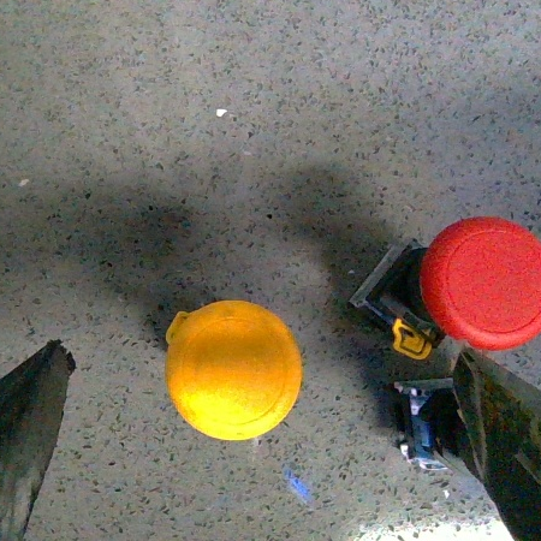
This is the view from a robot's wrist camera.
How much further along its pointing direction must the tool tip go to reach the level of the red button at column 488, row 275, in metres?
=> About 0.037 m
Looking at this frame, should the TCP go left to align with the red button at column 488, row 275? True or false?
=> False
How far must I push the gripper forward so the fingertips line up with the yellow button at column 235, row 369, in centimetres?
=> About 2.2 cm
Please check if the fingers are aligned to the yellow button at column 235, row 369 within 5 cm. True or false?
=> True
